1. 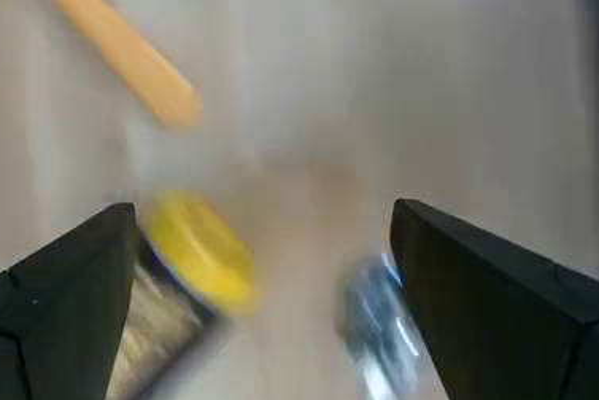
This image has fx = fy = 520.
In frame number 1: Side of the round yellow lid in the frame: left.
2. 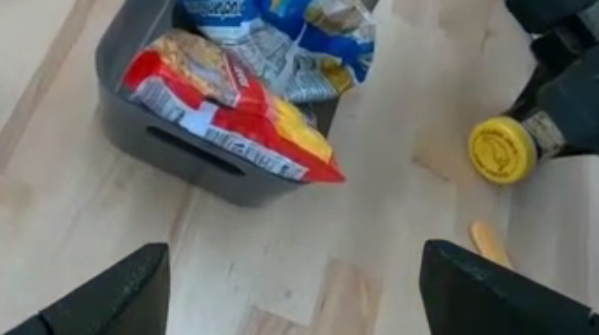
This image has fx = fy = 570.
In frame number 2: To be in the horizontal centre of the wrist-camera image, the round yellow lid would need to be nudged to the left.
